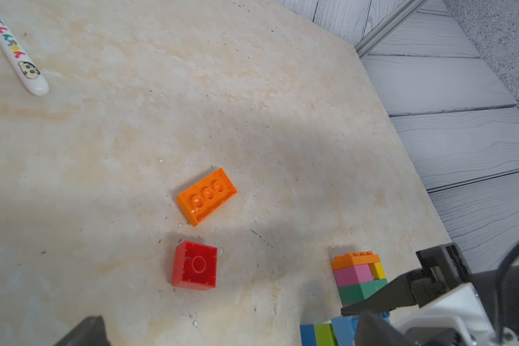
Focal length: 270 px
Held up as a printed transparency and seen from its reverse side, which side of the orange brick at column 209, row 194 would the blue brick at column 307, row 328 be on, right or left?
=> left
To slide the blue brick at column 307, row 328 toward the small red lego brick at column 196, row 257, which way should I push it, right or left, from the camera's view?
=> left
